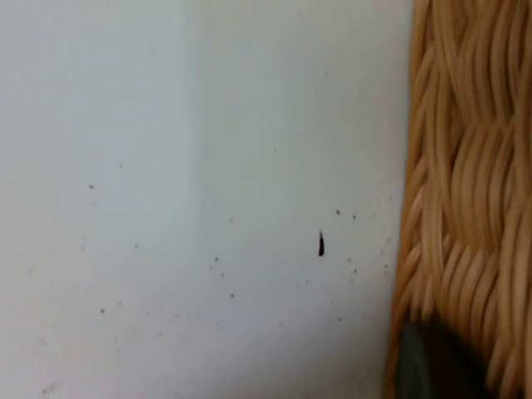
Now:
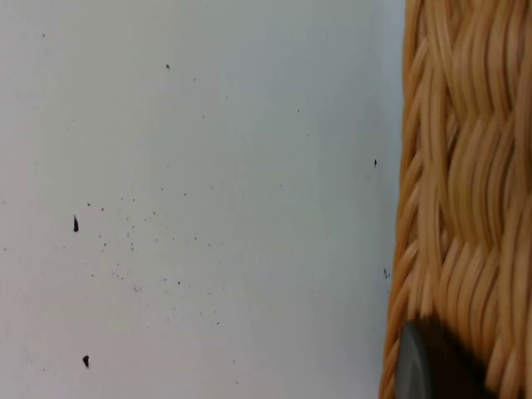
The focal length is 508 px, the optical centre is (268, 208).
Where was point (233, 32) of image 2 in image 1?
out of view
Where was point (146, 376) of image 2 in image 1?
out of view
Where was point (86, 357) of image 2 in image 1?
out of view
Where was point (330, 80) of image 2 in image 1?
out of view
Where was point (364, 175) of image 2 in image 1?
out of view
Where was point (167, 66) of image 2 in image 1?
out of view
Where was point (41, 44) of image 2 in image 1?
out of view
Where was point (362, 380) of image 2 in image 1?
out of view
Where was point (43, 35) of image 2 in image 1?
out of view
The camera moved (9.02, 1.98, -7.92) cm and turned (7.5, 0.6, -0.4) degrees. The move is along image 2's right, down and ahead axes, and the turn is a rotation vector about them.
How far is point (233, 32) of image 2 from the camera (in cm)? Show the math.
In image 1: out of view, so can't triangulate
Estimated depth ~ 23.5 cm
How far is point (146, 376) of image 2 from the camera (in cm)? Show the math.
In image 1: out of view, so can't triangulate
Estimated depth ~ 22.1 cm
